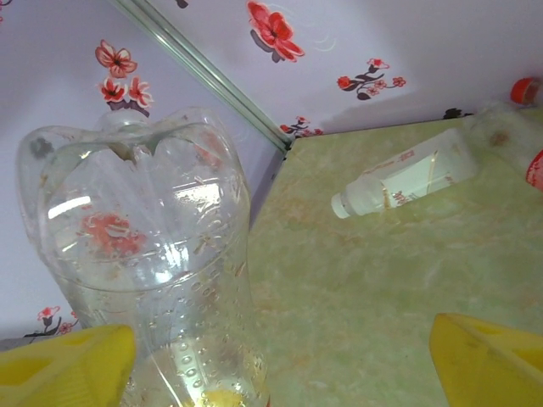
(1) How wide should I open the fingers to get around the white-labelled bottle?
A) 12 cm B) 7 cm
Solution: B
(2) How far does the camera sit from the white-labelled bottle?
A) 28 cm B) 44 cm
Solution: B
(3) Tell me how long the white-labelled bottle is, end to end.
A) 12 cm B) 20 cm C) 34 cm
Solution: B
